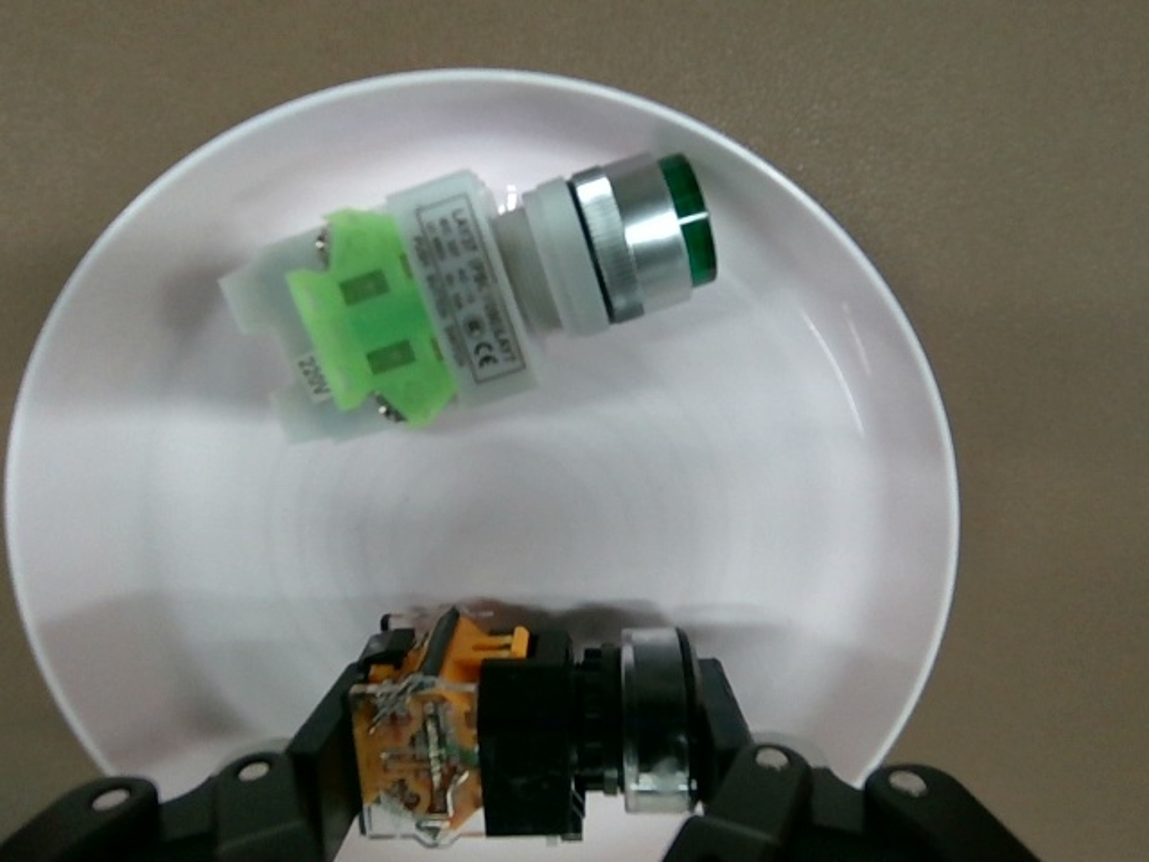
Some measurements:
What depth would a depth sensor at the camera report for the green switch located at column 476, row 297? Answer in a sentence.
I'd say 11.1 centimetres.
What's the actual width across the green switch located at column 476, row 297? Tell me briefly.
Just about 3.6 centimetres.
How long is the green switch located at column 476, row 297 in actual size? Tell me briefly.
Roughly 7.6 centimetres at its longest.
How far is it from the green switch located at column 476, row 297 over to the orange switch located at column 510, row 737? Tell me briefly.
Estimated: 7.8 centimetres.
